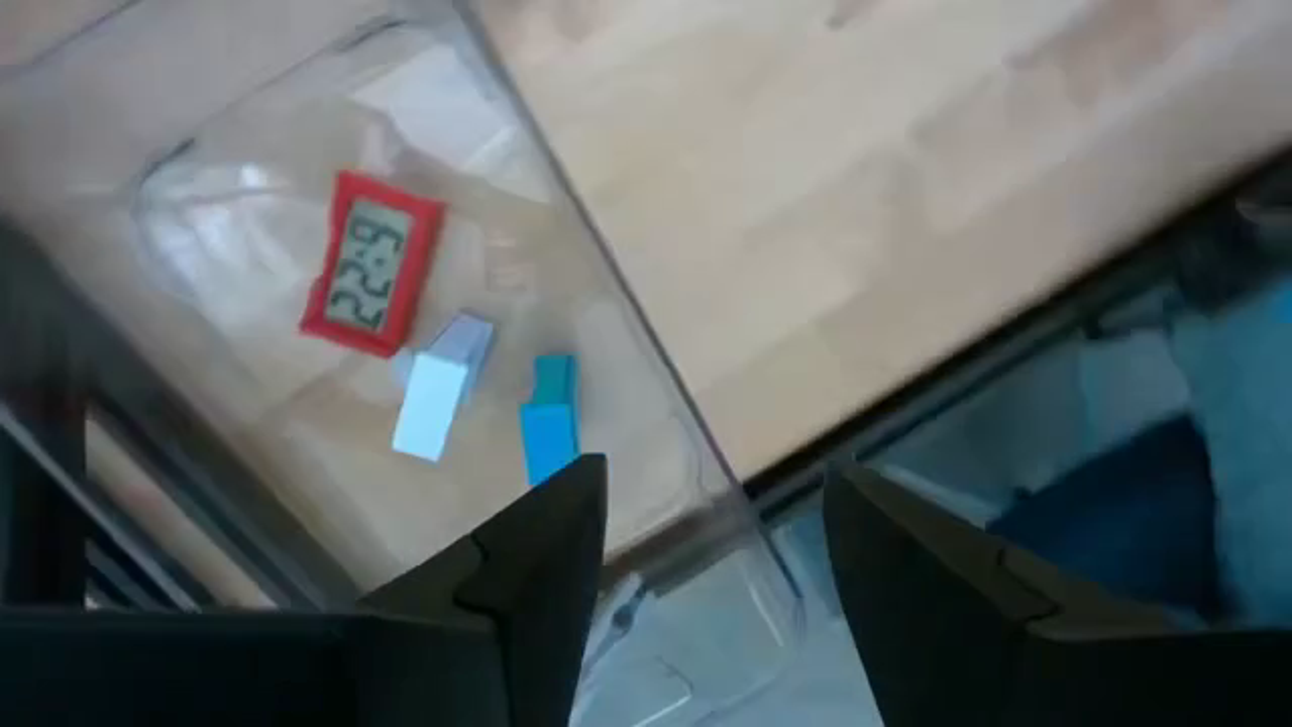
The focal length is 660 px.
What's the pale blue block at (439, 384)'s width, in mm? 18mm wide.
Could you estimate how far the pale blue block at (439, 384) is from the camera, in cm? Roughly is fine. Somewhere near 21cm.
